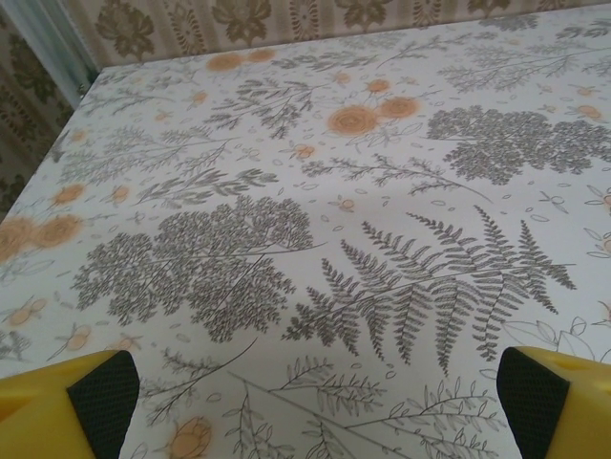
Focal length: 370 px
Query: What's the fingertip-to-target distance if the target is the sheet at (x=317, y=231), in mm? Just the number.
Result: 151
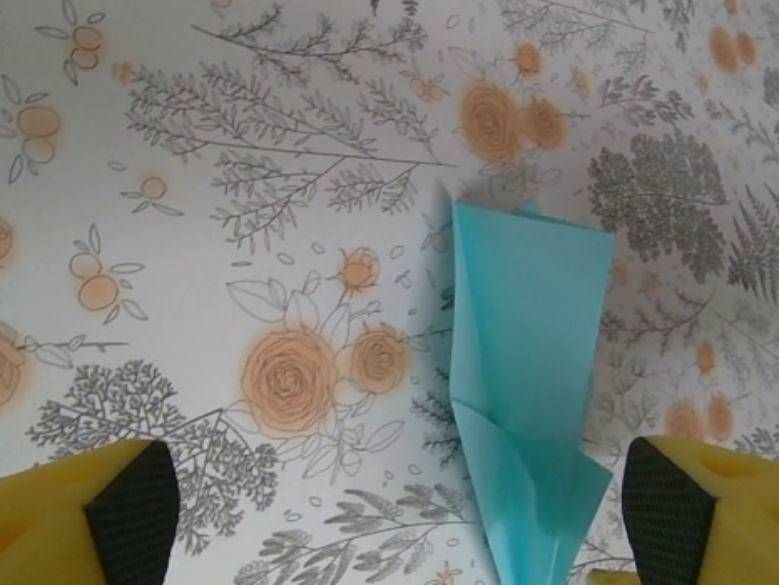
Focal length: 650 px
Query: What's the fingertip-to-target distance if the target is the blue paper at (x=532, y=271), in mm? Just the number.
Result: 208
